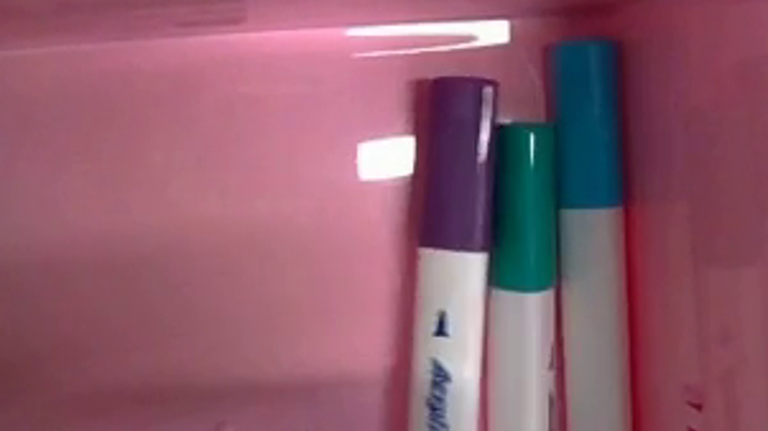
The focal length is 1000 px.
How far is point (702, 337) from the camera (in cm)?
16.5
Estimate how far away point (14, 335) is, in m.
0.17
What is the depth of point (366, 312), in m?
0.18
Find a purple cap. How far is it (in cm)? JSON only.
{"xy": [455, 146], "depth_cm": 17.6}
